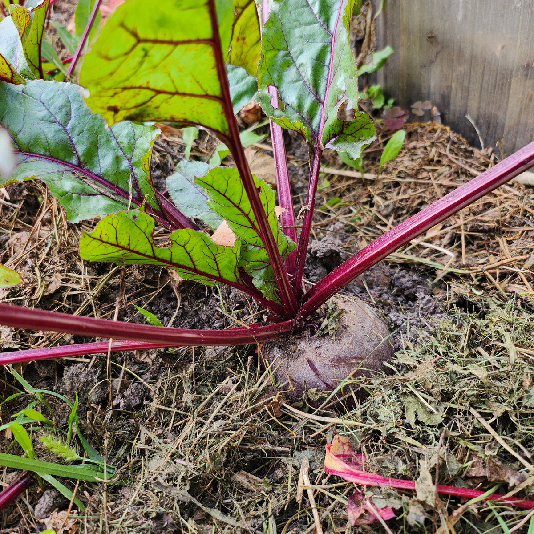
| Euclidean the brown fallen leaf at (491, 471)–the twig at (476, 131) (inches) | 11.7 |
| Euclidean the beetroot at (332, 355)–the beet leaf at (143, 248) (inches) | 5.2 |
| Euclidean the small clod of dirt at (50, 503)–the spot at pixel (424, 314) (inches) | 10.2 |
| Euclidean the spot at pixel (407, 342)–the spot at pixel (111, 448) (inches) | 7.7 |
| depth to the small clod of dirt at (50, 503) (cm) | 30.3 |
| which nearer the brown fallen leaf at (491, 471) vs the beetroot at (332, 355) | brown fallen leaf |
